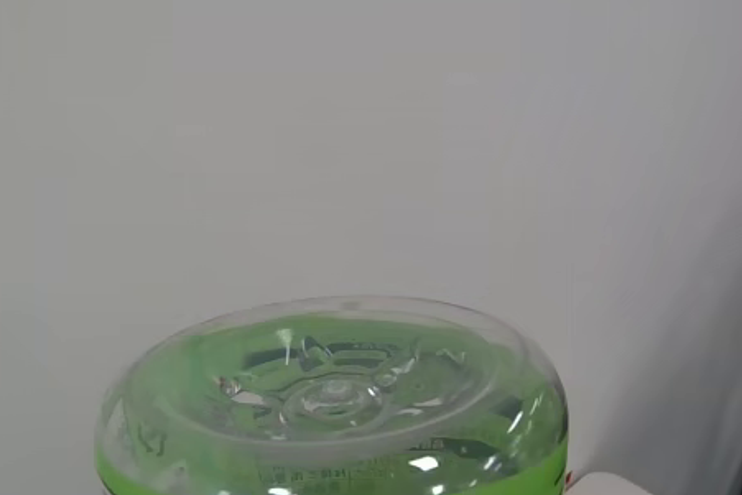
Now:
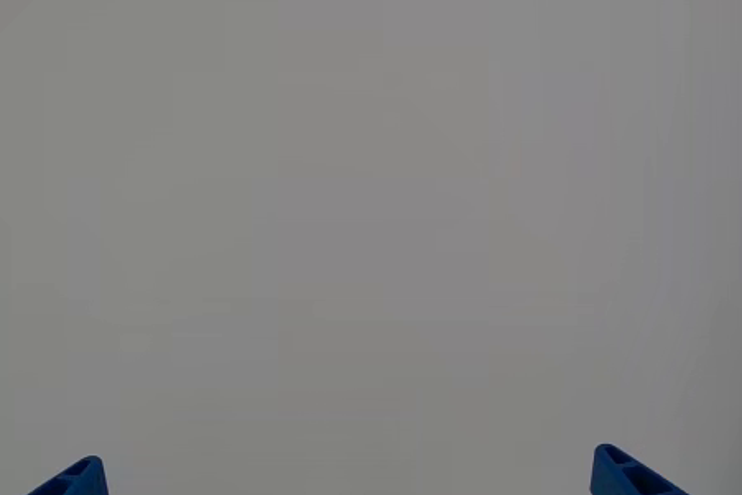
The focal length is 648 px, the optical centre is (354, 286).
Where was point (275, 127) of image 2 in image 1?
[335, 39]
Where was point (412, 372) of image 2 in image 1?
[409, 235]
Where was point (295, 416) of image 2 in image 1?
[322, 261]
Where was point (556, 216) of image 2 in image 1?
[547, 117]
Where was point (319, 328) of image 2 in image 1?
[347, 199]
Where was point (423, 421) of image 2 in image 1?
[411, 271]
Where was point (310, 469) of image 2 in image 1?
[327, 298]
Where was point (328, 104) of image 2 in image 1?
[378, 20]
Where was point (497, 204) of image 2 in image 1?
[500, 105]
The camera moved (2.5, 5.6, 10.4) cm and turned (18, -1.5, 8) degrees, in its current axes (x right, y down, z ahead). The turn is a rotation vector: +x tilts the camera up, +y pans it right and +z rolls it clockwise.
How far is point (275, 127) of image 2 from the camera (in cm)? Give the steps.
Match in image 1: (335, 39)
Lens distortion: small
Without the rotation = (335, 39) rotated by (-18, 1.5, -8) degrees = (334, 257)
Parallax in y = 257 − 127 = 130 px
Pixels from centre = 257 − 286 = -29 px
Depth = (focal length × move down − pixels from centre × move ahead) ÷ parallax = (648 × 5.6 − (-29) × 10.4) ÷ 130 = (3628.8 − (-301.6)) ÷ 130 = 3930.4 ÷ 130 = 30.2 cm
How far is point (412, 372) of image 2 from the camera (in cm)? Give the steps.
Match in image 1: (409, 235)
Lens distortion: small
Without the rotation = (409, 235) rotated by (-18, 1.5, -8) degrees = (434, 432)
Parallax in y = 432 − 372 = 60 px
Pixels from centre = 432 − 286 = 146 px
Depth = (focal length × move down − pixels from centre × move ahead) ÷ parallax = (648 × 5.6 − 146 × 10.4) ÷ 60 = (3628.8 − 1518.4) ÷ 60 = 2110.4 ÷ 60 = 35.2 cm
